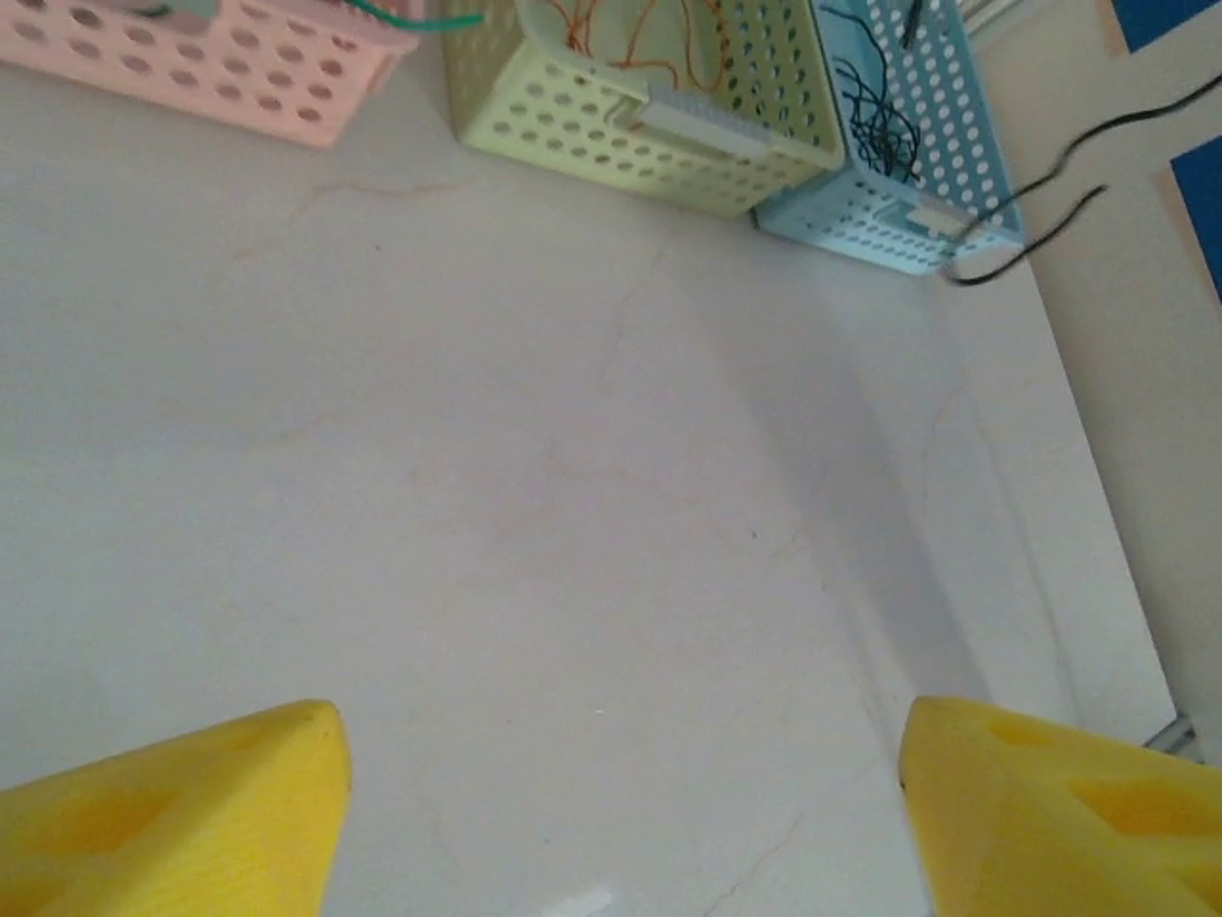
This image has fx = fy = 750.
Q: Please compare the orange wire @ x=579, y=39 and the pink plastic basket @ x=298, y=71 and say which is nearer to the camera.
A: The pink plastic basket sits closer.
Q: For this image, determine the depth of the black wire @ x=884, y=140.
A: The camera is 23.1 in from the black wire @ x=884, y=140.
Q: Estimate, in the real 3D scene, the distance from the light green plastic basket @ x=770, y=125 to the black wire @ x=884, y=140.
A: It's about 7.1 in.
